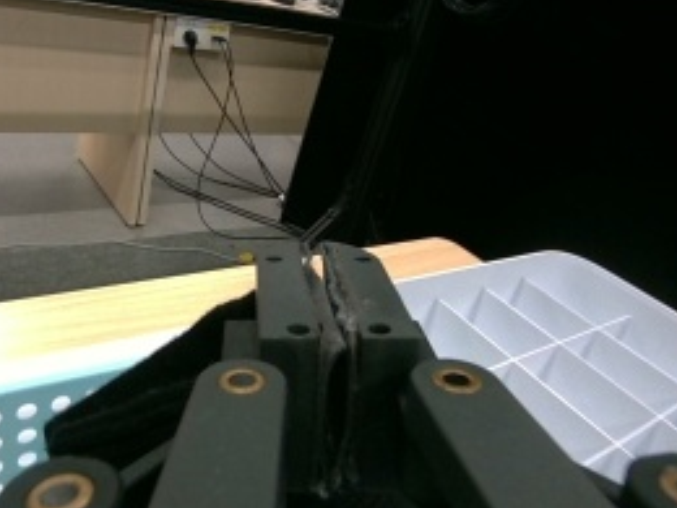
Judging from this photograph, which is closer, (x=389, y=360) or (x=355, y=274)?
(x=389, y=360)

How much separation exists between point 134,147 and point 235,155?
510 millimetres

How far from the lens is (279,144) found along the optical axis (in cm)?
201.0

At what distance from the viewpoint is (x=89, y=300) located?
0.45 meters

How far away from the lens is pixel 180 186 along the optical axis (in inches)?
81.01

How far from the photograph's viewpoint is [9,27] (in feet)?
4.10

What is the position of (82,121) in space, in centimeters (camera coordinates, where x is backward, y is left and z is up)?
(-147.8, 70.6, 36.7)

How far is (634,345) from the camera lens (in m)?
0.52

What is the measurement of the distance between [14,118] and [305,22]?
0.79 meters

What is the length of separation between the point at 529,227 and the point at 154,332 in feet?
3.46

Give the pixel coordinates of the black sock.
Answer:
(147,412)

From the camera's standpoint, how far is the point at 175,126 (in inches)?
64.74

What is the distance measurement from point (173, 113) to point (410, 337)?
1.67 metres

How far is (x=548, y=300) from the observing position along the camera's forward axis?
1.713 ft

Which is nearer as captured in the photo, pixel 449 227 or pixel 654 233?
pixel 654 233

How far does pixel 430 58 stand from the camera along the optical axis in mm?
1394

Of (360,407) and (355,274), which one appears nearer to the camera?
(360,407)

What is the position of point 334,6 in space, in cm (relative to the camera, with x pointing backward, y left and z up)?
(-170.9, 1.5, 74.8)
